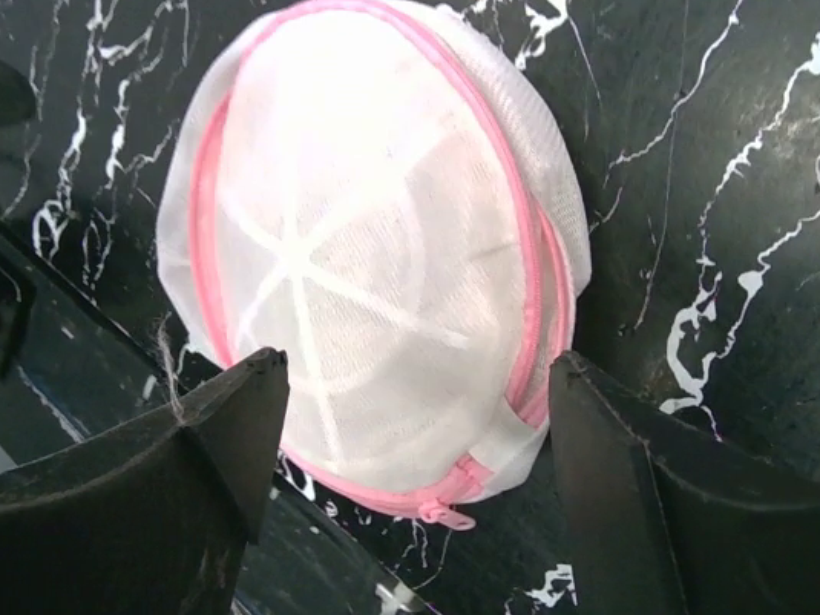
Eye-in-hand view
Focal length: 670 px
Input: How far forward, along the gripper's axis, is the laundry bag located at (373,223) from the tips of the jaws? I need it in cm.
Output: About 6.0 cm along the axis.
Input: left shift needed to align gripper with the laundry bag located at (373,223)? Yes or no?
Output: yes
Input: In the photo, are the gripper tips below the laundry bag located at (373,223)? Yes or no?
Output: Yes.
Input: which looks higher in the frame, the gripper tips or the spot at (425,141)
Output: In the frame, the spot at (425,141) appears higher than the gripper tips.
